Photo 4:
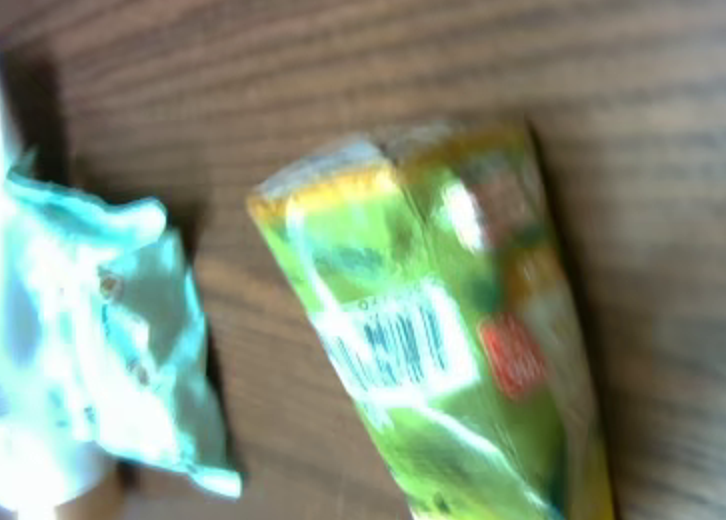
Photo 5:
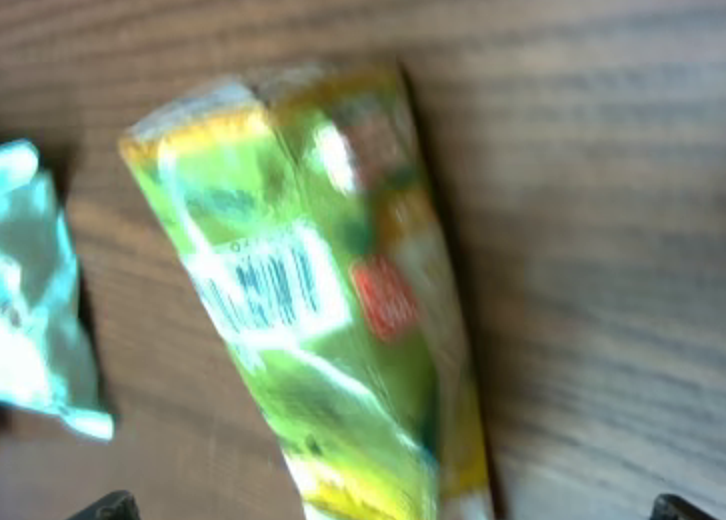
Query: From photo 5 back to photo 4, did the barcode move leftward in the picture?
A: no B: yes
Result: A: no
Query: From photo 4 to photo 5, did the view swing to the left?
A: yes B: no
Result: B: no
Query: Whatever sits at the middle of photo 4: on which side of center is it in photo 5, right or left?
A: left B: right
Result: A: left
